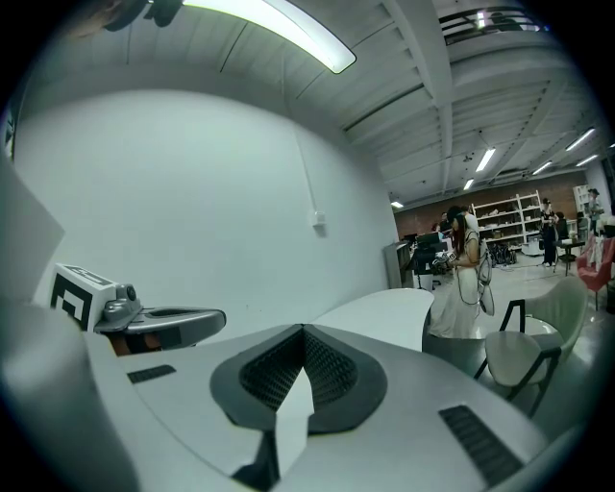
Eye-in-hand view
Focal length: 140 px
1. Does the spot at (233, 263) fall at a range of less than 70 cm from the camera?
yes
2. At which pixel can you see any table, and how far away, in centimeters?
(384, 312), 69.2 cm
